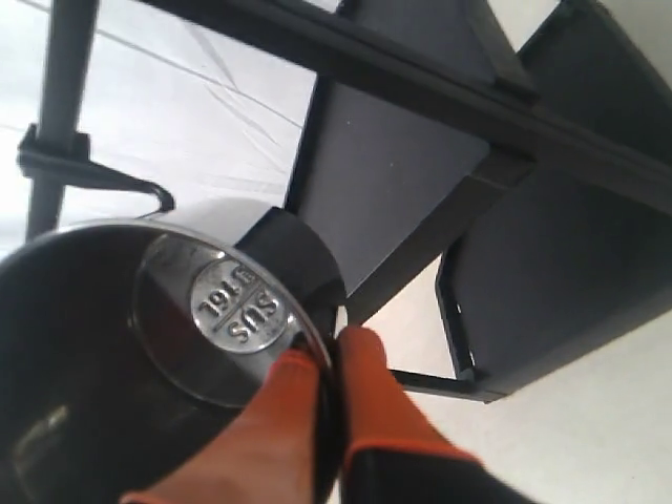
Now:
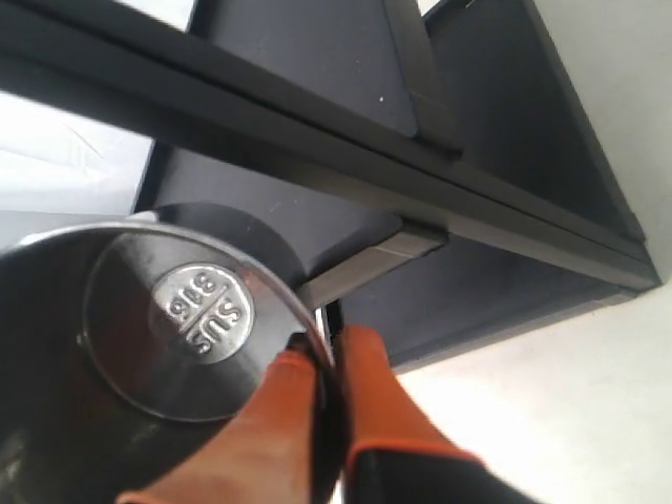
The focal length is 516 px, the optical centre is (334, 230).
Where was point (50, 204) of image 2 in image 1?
hidden
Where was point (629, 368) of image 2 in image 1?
out of view
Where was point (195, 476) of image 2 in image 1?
on the gripper
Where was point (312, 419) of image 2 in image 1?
on the gripper
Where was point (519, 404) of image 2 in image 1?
out of view
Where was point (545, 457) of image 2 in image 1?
out of view
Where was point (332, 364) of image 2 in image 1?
on the gripper
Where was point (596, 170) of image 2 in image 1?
out of view
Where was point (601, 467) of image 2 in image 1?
out of view
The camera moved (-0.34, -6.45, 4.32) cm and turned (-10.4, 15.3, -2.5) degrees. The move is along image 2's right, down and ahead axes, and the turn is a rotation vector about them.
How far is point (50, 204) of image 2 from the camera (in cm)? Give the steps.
In image 1: hidden, so can't triangulate
Depth by eye ≈ 86.4 cm
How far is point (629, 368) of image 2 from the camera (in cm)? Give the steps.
In image 1: out of view, so can't triangulate
Depth by eye ≈ 25.3 cm
